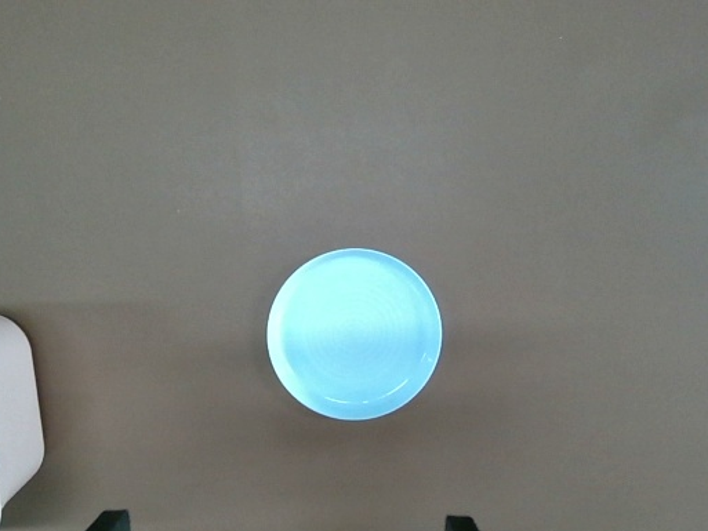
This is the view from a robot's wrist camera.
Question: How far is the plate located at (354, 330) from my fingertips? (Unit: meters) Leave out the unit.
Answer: 0.423

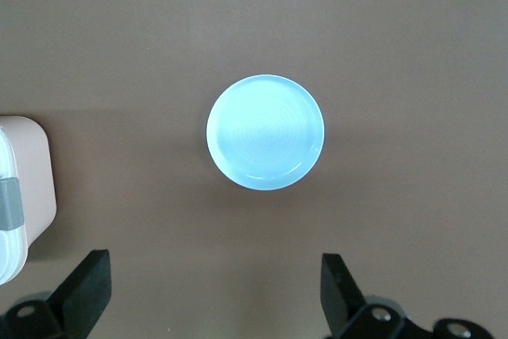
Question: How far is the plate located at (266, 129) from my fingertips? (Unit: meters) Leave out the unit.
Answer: 0.424

